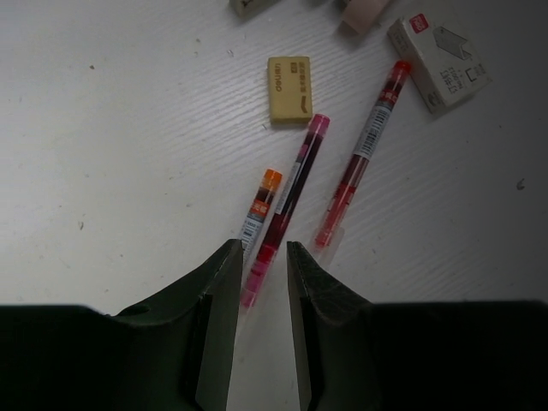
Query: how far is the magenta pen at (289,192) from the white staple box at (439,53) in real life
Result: Roughly 109 mm
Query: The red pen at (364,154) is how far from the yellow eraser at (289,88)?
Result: Roughly 53 mm
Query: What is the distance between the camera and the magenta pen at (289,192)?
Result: Roughly 179 mm
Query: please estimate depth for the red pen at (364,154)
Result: Roughly 180 mm
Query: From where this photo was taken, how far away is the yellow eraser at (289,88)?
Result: Roughly 173 mm
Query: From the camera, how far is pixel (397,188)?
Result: Roughly 191 mm
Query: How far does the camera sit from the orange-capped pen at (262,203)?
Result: Roughly 179 mm
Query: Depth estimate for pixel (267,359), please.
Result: Roughly 187 mm
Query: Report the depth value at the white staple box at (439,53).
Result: Roughly 176 mm
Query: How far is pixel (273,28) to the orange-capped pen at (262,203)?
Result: Roughly 98 mm
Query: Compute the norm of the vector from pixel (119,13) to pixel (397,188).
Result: Roughly 180 mm
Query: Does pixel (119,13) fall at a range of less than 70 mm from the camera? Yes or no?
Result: No
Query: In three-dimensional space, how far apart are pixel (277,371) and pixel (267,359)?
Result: Roughly 9 mm
